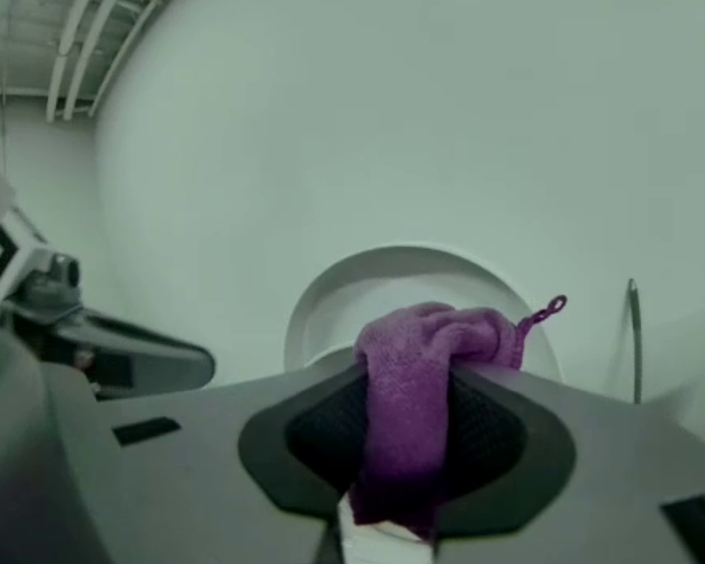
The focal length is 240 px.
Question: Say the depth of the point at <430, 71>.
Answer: 39.5 centimeters

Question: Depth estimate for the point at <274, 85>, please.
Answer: 57.8 centimeters

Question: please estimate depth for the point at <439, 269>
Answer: 25.6 centimeters

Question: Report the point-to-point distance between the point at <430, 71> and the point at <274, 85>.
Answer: 46.1 centimeters

